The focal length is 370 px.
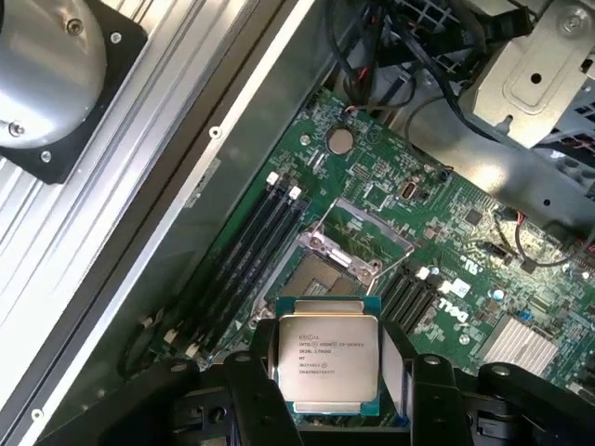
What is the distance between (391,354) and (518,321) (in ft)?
0.69

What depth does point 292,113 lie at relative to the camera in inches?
11.12

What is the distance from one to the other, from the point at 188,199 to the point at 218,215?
0.383 feet

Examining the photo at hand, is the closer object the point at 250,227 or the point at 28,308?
the point at 250,227

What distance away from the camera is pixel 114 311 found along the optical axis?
0.15 meters

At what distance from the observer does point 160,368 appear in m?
0.10

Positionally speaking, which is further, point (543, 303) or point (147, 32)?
point (147, 32)

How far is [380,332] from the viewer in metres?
0.14

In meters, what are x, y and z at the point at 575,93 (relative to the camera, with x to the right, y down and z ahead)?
(0.158, -0.076, 0.205)

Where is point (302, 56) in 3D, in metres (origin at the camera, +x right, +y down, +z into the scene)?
(0.003, -0.102, 0.217)

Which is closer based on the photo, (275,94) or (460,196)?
(275,94)

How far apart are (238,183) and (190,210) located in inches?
2.88

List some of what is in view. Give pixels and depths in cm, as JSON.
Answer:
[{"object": "cpu cover", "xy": [358, 237], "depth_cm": 29.2}]

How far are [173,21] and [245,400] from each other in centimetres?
33.2

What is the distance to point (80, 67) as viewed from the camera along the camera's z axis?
0.28m

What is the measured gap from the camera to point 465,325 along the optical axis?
291mm

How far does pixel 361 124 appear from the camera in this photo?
0.951 feet

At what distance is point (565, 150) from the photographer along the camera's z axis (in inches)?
10.41
